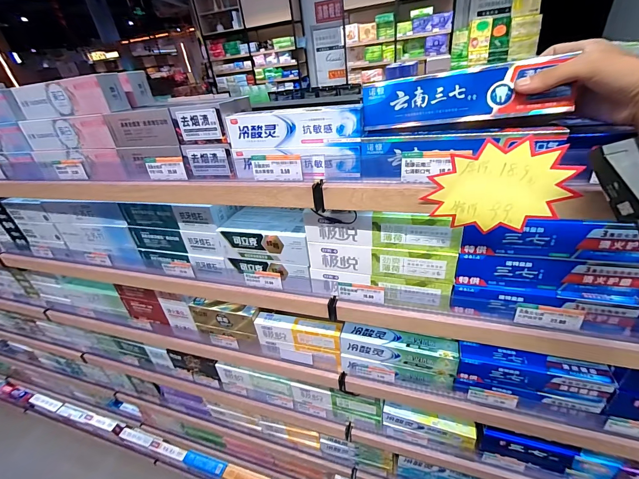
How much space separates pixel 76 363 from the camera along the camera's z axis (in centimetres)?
121.8

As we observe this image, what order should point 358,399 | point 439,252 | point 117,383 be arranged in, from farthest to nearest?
1. point 117,383
2. point 358,399
3. point 439,252

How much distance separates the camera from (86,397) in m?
1.43

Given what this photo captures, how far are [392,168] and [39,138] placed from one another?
2.254 ft

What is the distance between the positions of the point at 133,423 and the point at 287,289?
58.90 inches

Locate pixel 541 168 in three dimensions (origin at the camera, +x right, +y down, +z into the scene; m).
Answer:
(0.240, -0.076, 0.324)

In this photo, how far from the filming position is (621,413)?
1.646 ft

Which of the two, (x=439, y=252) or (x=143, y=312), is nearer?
(x=439, y=252)

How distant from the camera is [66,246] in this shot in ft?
2.45

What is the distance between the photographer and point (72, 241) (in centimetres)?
74.3

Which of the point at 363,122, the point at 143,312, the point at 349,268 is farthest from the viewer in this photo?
the point at 143,312

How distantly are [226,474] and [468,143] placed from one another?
1.60 metres

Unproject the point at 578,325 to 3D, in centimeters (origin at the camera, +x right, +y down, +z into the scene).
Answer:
(37.2, 12.4, 43.1)

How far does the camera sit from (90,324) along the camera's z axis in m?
0.99

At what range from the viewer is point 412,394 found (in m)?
0.64

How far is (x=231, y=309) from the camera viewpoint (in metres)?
0.70

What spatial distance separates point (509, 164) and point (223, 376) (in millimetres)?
877

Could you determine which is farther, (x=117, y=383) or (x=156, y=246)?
(x=117, y=383)

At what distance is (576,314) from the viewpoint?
427 mm

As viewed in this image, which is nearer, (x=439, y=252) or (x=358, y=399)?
(x=439, y=252)

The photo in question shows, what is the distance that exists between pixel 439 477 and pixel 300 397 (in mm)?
436

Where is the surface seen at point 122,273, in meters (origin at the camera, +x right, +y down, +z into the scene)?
(-0.493, 0.085, 0.753)

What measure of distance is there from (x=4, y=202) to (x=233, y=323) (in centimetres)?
63.6
